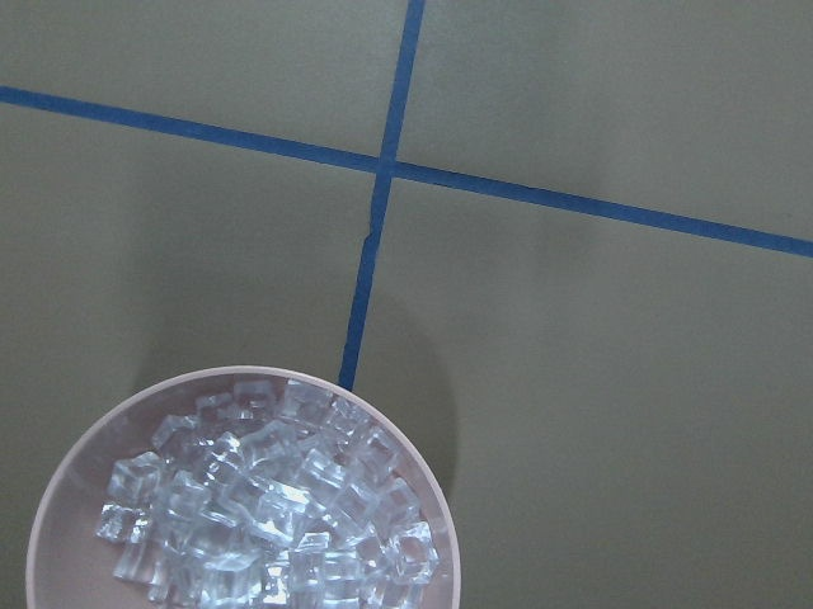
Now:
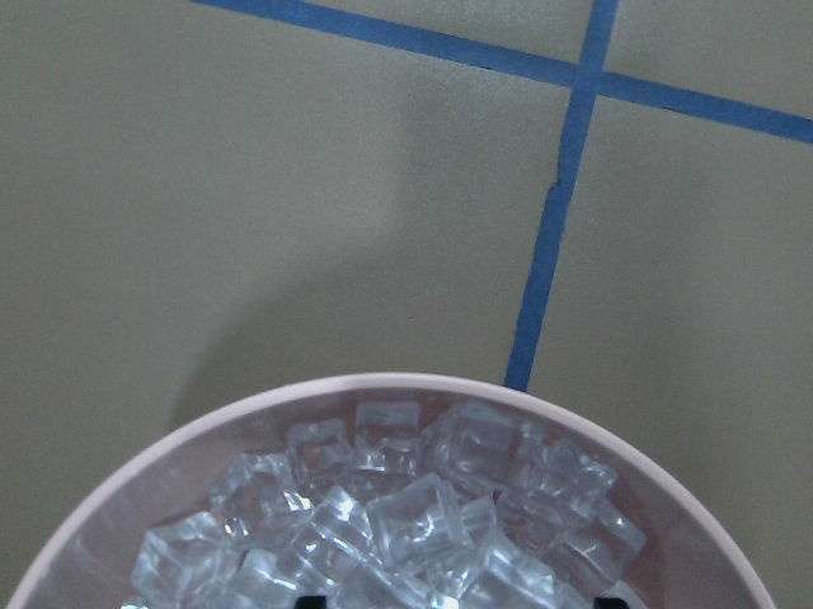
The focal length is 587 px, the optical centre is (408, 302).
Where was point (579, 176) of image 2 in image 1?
[383, 231]
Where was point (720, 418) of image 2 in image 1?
[479, 380]
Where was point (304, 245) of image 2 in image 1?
[206, 284]
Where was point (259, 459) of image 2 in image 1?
[181, 419]
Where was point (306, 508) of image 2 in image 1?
[210, 444]
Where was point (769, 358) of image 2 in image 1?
[508, 340]
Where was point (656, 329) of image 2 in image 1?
[436, 326]
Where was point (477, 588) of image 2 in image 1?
[302, 481]
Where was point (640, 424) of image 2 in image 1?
[429, 387]
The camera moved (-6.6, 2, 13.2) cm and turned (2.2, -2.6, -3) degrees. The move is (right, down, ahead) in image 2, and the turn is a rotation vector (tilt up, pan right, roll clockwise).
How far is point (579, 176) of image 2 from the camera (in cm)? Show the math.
In image 1: (383, 231)
Lens distortion: small
With the camera's turn undone = (383, 231) rotated by (-2.2, 2.6, 3) degrees = (413, 253)
Parallax in x = 413 − 579 = -166 px
Pixels from centre = 413 − 408 = 5 px
Depth = (focal length × move right − pixels from centre × move ahead) ÷ parallax = (587 × (-6.6) − 5 × 13.2) ÷ (-166) = (-3874.2 − 66) ÷ (-166) = -3940.2 ÷ (-166) = 23.7 cm
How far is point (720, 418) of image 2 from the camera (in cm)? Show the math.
In image 1: (479, 380)
Lens distortion: small
With the camera's turn undone = (479, 380) rotated by (-2.2, 2.6, 3) degrees = (502, 408)
Parallax in x = 502 − 720 = -218 px
Pixels from centre = 502 − 408 = 94 px
Depth = (focal length × move right − pixels from centre × move ahead) ÷ parallax = (587 × (-6.6) − 94 × 13.2) ÷ (-218) = (-3874.2 − 1240.8) ÷ (-218) = -5115 ÷ (-218) = 23.5 cm
